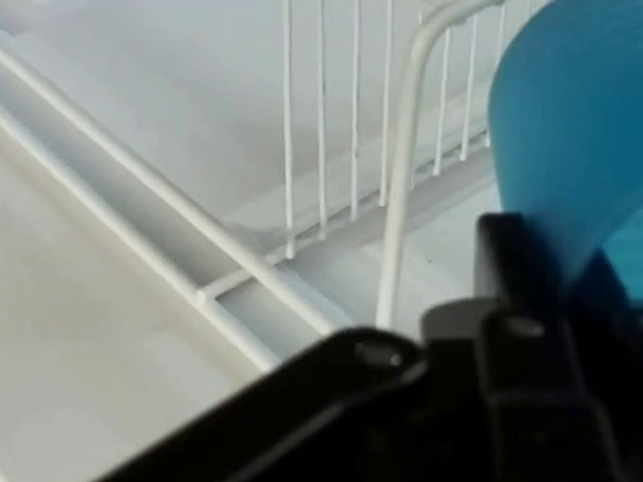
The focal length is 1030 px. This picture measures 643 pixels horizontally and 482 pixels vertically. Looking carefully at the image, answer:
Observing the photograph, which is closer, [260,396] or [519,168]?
[260,396]

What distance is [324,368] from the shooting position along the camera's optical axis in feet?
0.39

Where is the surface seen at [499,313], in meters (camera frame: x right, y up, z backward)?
(0.023, -0.009, -0.131)

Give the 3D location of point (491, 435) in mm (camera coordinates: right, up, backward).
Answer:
(16, -19, -100)

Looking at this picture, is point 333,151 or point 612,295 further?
point 333,151

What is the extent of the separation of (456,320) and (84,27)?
1.154 feet

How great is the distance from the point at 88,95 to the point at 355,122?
0.358ft

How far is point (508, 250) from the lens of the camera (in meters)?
0.15

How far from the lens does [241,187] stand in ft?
1.20

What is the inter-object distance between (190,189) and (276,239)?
0.04 m

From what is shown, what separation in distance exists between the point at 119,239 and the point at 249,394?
9.24 inches

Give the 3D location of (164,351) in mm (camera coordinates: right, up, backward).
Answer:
(-46, -32, -305)

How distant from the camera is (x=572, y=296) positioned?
0.455ft

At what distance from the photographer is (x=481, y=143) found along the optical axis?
1.291 ft

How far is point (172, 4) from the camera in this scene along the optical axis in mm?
466

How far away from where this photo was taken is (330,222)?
1.166 feet

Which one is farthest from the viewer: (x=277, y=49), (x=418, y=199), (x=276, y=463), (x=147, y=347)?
(x=277, y=49)

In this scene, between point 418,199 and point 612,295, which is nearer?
point 612,295

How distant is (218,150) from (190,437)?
282mm

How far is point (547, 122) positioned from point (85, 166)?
241mm

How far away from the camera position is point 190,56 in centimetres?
43.3

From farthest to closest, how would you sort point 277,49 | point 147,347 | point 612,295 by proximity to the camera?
1. point 277,49
2. point 147,347
3. point 612,295

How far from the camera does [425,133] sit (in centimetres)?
39.6
